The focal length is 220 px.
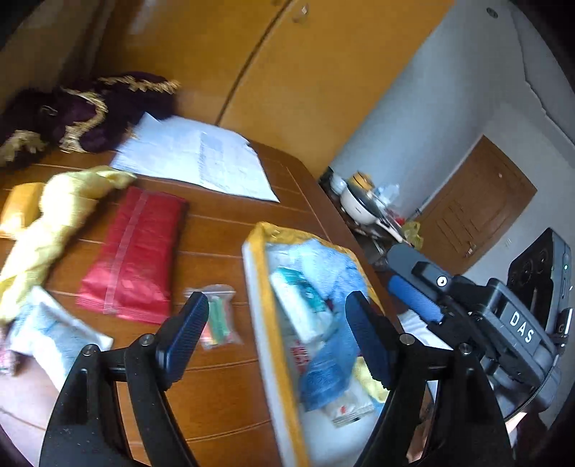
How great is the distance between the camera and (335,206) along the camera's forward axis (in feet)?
4.10

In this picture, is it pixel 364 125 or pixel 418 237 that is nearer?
pixel 364 125

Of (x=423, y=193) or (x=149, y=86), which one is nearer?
(x=149, y=86)

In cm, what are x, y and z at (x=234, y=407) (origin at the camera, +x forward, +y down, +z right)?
(14.9, 15.1, -3.7)

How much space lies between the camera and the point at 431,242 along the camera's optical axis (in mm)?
2233

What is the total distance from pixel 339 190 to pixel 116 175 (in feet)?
4.17

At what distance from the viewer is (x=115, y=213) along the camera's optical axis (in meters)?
0.21

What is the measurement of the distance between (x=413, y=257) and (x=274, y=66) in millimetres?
557

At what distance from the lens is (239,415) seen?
0.478ft

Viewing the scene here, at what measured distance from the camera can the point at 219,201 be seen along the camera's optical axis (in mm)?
332

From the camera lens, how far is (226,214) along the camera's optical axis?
0.32 metres

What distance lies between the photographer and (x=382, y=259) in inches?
71.42

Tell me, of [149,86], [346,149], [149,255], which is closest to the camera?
[149,255]

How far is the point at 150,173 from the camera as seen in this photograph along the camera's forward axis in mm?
290

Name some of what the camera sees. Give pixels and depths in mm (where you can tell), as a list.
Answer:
- teal-and-white tissue pack (300, 305): 190 mm
- crumpled yellow cloth (54, 216)
- yellow-edged tray (268, 298): 193 mm
- red foil pouch (137, 252): 184 mm
- wooden table (223, 230): 295 mm
- blue towel (334, 366): 162 mm

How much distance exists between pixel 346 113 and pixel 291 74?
0.24 meters

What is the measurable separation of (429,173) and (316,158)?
188.8 centimetres

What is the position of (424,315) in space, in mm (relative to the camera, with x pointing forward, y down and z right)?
(150, 67, 126)
